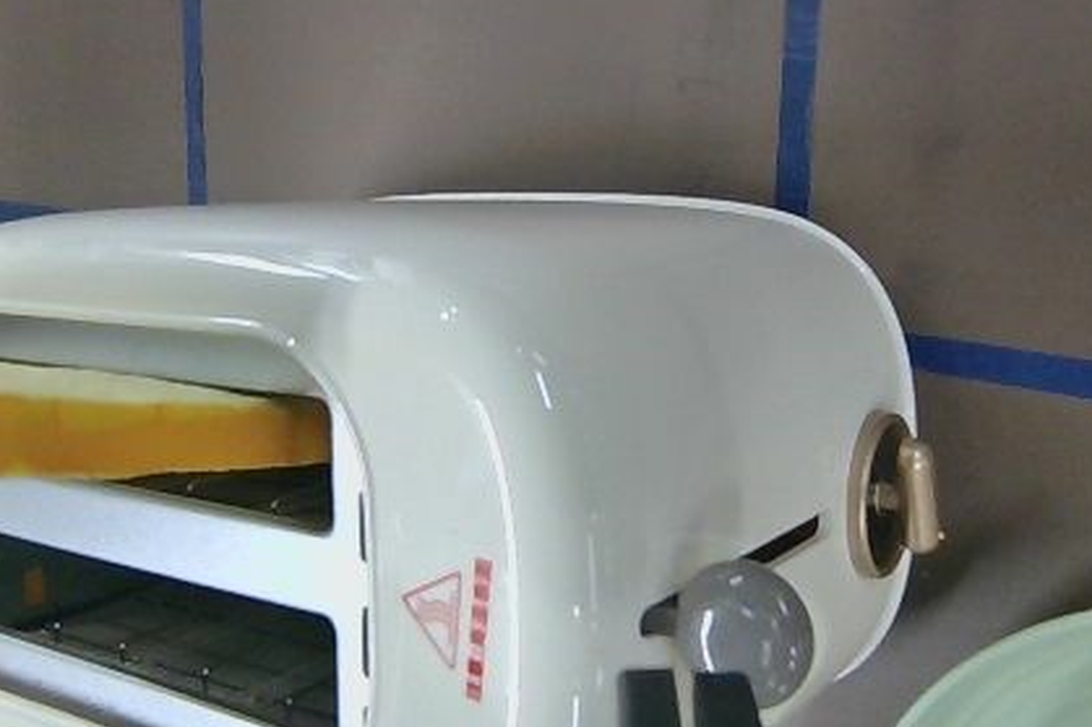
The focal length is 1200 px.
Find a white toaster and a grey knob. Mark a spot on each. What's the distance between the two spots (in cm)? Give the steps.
White toaster: at (598, 399), depth ≈ 20.3 cm
Grey knob: at (744, 621), depth ≈ 19.3 cm
Difference in the image plane ≈ 4.2 cm
Depth difference = 20.3 - 19.3 = 1.0 cm
Total distance = √(difference in the image plane² + depth difference²) = √(4.2² + 1.0²) = 4.3 cm
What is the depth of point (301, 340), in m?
0.216
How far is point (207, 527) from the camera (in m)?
0.242
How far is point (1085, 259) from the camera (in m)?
0.299
